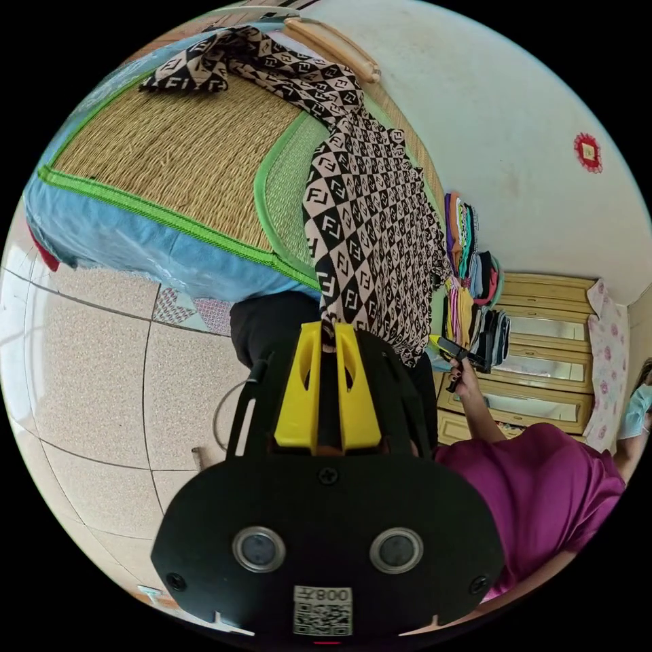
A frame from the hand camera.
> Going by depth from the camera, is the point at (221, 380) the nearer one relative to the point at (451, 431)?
Yep
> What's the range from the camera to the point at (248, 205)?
Maybe 0.170 m.
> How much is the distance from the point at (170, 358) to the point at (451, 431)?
About 2.340 m, straight-line.
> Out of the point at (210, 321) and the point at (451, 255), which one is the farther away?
The point at (451, 255) is farther.
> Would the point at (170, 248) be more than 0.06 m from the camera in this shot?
Yep
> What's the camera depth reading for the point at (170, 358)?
About 0.489 m from the camera.
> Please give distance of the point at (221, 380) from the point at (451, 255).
Around 1.347 m, point to point.
